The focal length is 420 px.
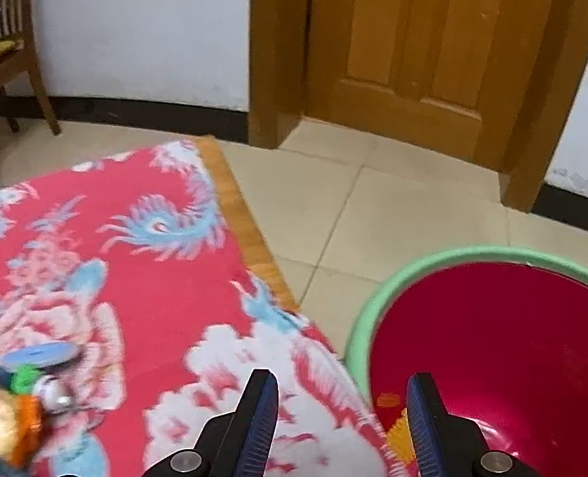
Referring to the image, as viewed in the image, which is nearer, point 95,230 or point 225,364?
point 225,364

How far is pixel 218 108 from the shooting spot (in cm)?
141.2

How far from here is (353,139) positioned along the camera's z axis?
1.493 metres

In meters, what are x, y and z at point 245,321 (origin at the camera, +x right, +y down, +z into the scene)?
(-0.027, 0.046, 0.230)

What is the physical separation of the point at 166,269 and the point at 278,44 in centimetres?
115.1

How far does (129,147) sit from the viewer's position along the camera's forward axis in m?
1.467

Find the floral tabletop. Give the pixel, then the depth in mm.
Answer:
(85,251), 275 mm

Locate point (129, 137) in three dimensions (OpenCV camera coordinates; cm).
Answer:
(-64.5, -39.7, 152.0)

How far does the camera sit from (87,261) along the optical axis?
268mm

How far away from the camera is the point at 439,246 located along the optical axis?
3.561 ft

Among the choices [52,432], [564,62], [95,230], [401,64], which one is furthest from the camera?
[401,64]

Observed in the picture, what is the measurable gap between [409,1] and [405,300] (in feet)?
4.045

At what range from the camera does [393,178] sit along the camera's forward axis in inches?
51.87

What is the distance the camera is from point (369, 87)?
1.418 m

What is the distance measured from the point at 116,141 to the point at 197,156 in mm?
1322

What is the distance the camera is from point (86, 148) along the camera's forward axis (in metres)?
1.483

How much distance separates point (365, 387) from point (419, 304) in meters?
0.108

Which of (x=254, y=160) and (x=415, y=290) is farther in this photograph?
(x=254, y=160)
